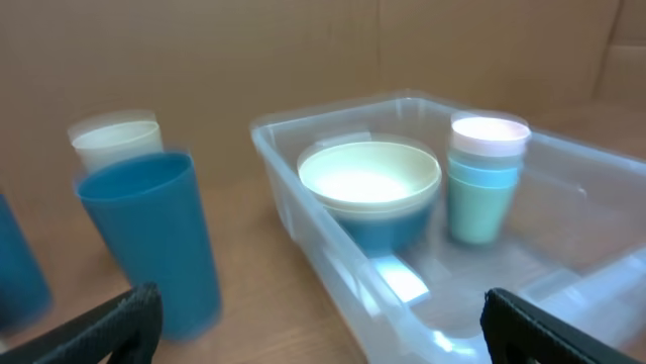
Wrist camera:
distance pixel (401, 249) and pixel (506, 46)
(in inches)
23.7 inches
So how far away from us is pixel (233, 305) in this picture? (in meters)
0.351 meters
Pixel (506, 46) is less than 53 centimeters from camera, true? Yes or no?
no
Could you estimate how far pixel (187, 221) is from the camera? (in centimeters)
27.0 centimeters
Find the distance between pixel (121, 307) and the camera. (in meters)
0.077 meters
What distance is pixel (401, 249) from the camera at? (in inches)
15.8 inches
